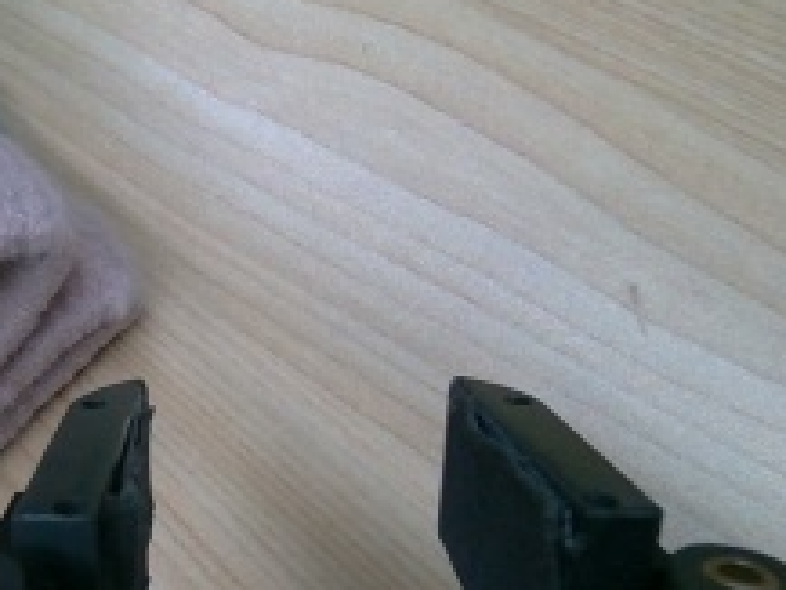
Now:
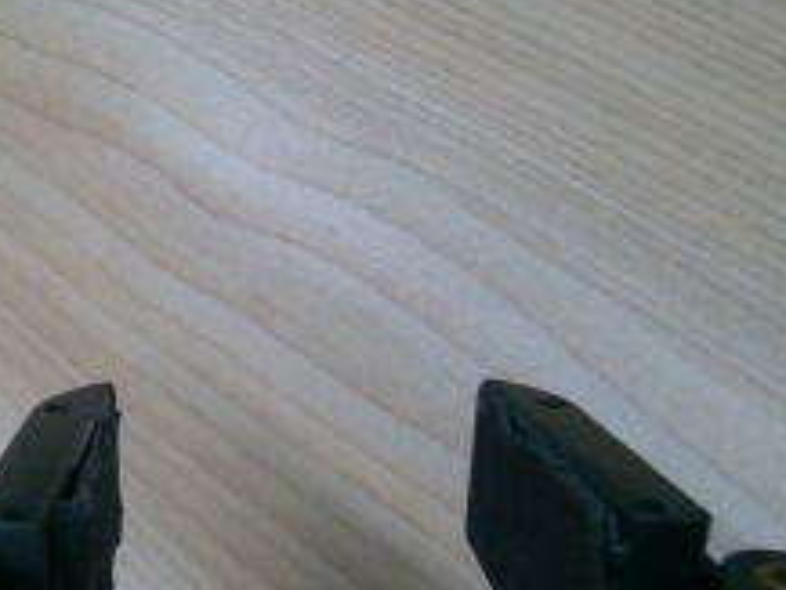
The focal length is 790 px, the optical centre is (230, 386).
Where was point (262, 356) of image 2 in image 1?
[312, 163]
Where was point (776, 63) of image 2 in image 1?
out of view
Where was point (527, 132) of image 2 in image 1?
out of view
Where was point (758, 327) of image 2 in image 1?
[781, 101]
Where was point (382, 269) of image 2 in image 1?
[421, 79]
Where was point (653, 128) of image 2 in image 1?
out of view
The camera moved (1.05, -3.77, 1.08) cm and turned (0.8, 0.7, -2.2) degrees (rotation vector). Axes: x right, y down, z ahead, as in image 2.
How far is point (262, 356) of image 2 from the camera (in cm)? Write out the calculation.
In image 1: (312, 163)
Lens distortion: small
Without the rotation = (312, 163) rotated by (-0.8, -0.7, 2.2) degrees = (310, 178)
Disparity in y = 178 − 356 = -178 px
Pixels from centre = 178 − 386 = -208 px
Depth = (focal length × move down − pixels from centre × move ahead) ÷ disparity = (790 × (-3.77) − (-208) × 1.08) ÷ (-178) = (-2978.3 − (-224.64)) ÷ (-178) = -2753.66 ÷ (-178) = 15.5 cm
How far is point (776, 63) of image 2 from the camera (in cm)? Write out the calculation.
In image 1: out of view, so can't triangulate
Depth by eye ≈ 15.5 cm
